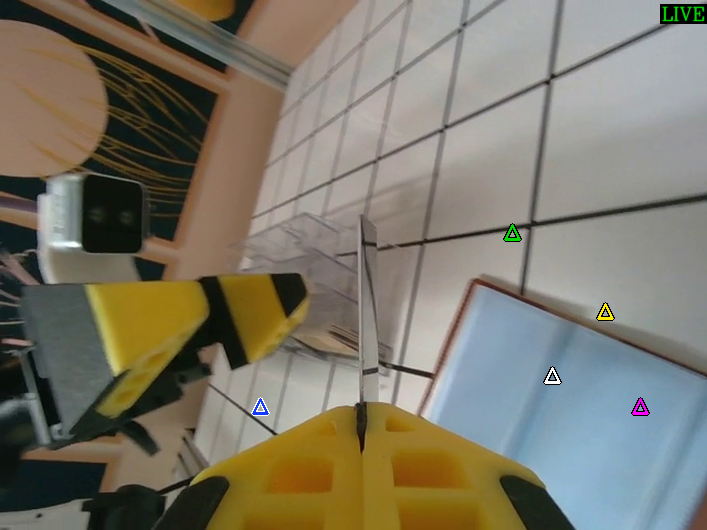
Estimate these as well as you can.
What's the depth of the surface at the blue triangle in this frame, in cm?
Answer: 53.4 centimeters
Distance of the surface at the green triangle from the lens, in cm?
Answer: 27.2 centimeters
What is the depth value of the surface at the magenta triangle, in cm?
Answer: 17.9 centimeters
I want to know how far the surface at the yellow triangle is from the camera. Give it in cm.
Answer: 20.9 centimeters
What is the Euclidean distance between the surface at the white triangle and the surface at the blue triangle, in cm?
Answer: 39.9 centimeters
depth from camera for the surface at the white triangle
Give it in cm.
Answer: 21.6 centimeters
